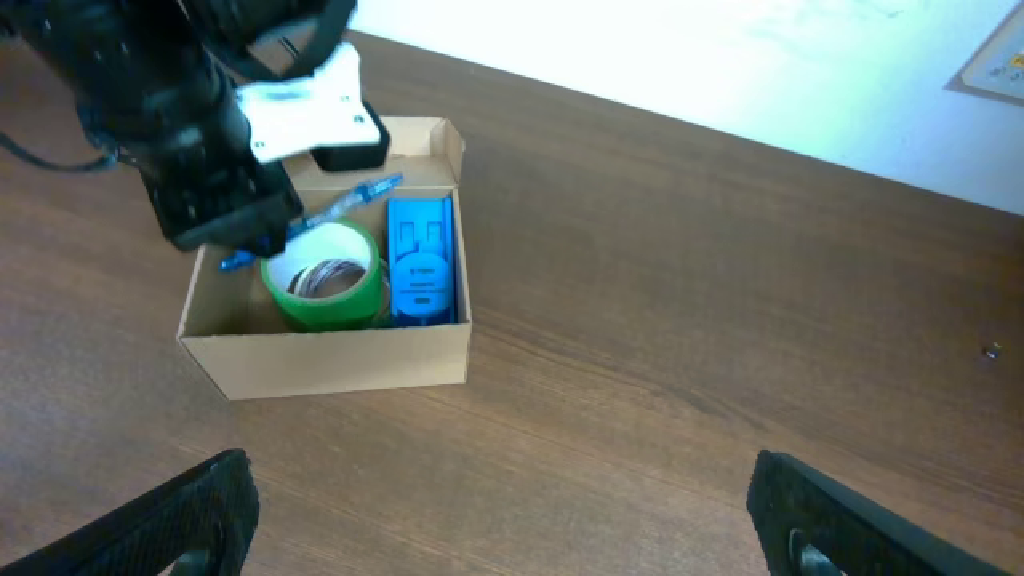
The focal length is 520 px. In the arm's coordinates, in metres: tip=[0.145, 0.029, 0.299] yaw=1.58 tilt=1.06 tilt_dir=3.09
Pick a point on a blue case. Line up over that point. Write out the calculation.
Blue case: pixel (421, 234)
Going straight down, the gripper lands: below the picture
Error right in the picture ≈ -0.048 m
Error up in the picture ≈ 0.262 m
Picture right, in the arm's axes = (cos(yaw), sin(yaw)) = (cos(1.58), sin(1.58)) = (-0.009, 1.000)
Picture up, in the arm's axes = (-sin(yaw), cos(yaw)) = (-1.000, -0.009)
Move = error right × picture right + error up × picture up = -0.048 × (-0.009, 1.000) + 0.262 × (-1.000, -0.009) = (-0.262, -0.050) m
Goal = tip + move = (0.145, 0.029) + (-0.262, -0.050) = (-0.117, -0.021) m
Length of the move = √((-0.262)² + (-0.050)²) = 0.267 m
Already lined up (within 0.02 m)? 0.267 ≥ 0.02, so no
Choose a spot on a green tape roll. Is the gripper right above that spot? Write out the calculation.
Green tape roll: pixel (340, 240)
Going straight down, the gripper lands: below the picture
Error right in the picture ≈ -0.117 m
Error up in the picture ≈ 0.262 m
Picture right, in the arm's axes = (cos(yaw), sin(yaw)) = (cos(1.58), sin(1.58)) = (-0.009, 1.000)
Picture up, in the arm's axes = (-sin(yaw), cos(yaw)) = (-1.000, -0.009)
Move = error right × picture right + error up × picture up = -0.117 × (-0.009, 1.000) + 0.262 × (-1.000, -0.009) = (-0.261, -0.119) m
Goal = tip + move = (0.145, 0.029) + (-0.261, -0.119) = (-0.116, -0.090) m
Length of the move = √((-0.261)² + (-0.119)²) = 0.287 m
Lined up (within 0.02 m)? 0.287 ≥ 0.02, so no
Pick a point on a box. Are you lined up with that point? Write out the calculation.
Box: pixel (261, 360)
Going straight down, the gripper lands: below the picture
Error right in the picture ≈ -0.148 m
Error up in the picture ≈ 0.143 m
Picture right, in the arm's axes = (cos(yaw), sin(yaw)) = (cos(1.58), sin(1.58)) = (-0.009, 1.000)
Picture up, in the arm's axes = (-sin(yaw), cos(yaw)) = (-1.000, -0.009)
Move = error right × picture right + error up × picture up = -0.148 × (-0.009, 1.000) + 0.143 × (-1.000, -0.009) = (-0.142, -0.149) m
Goal = tip + move = (0.145, 0.029) + (-0.142, -0.149) = (0.003, -0.120) m
Length of the move = √((-0.142)² + (-0.149)²) = 0.206 m
Lined up (within 0.02 m)? 0.206 ≥ 0.02, so no
